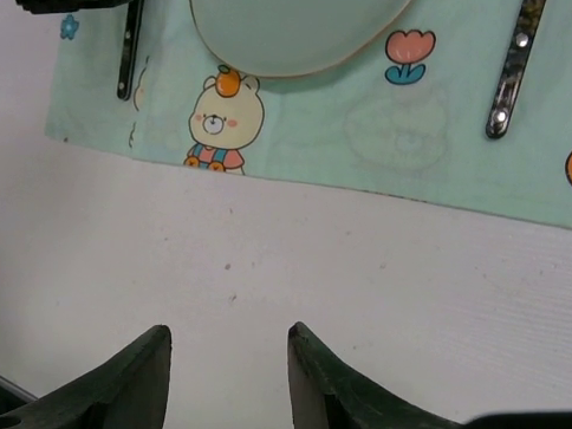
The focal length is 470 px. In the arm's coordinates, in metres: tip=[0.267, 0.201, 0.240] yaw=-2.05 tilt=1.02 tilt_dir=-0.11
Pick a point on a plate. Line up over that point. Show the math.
Plate: at (270, 31)
Spot straight below the gripper: (390, 307)
Gap right in the image ≈ -0.080 m
Gap up in the image ≈ 0.214 m
Image right, in the arm's axes = (cos(yaw), sin(yaw)) = (cos(-2.05), sin(-2.05)) = (-0.461, -0.887)
Image up, in the arm's axes = (-sin(yaw), cos(yaw)) = (0.887, -0.461)
Move = gap right × image right + gap up × image up = -0.080 × (-0.461, -0.887) + 0.214 × (0.887, -0.461) = (0.227, -0.028) m
Target = tip + move = (0.267, 0.201) + (0.227, -0.028) = (0.494, 0.173) m
Distance to move = √(0.227² + (-0.028)²) = 0.229 m
Already lined up (within 0.02 m)? 0.229 ≥ 0.02, so no
